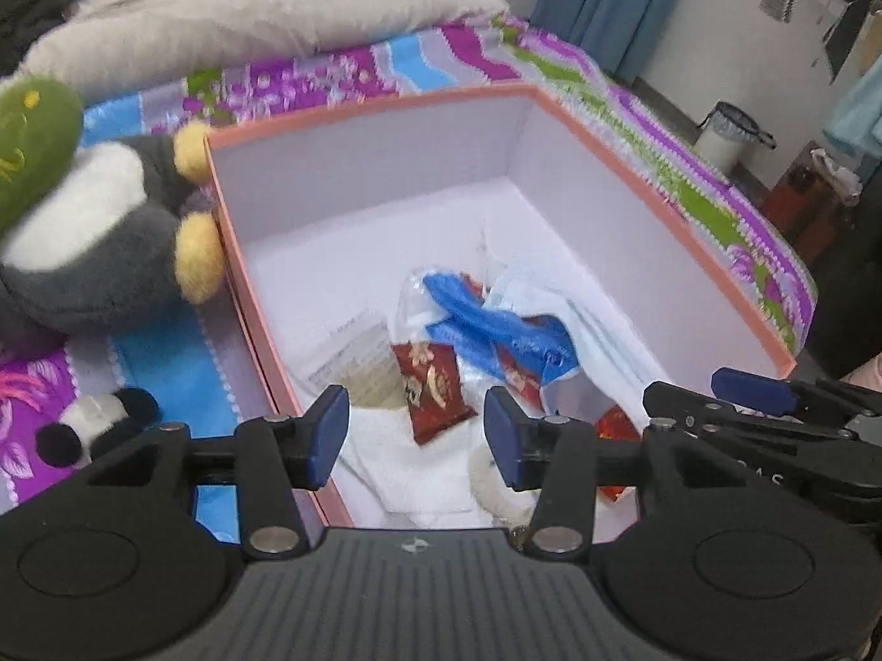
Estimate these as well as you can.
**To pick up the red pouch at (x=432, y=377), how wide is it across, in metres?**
I'd put it at 0.036 m.

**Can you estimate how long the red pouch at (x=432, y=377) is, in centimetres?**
I make the red pouch at (x=432, y=377) about 6.0 cm.

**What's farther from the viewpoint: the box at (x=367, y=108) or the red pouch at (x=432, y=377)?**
Farther: the box

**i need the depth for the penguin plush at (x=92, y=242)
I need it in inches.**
Close to 10.1 in.

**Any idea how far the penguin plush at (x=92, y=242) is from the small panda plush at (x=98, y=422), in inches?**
It's about 4.5 in.

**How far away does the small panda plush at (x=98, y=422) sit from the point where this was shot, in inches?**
It's roughly 9.4 in from the lens.

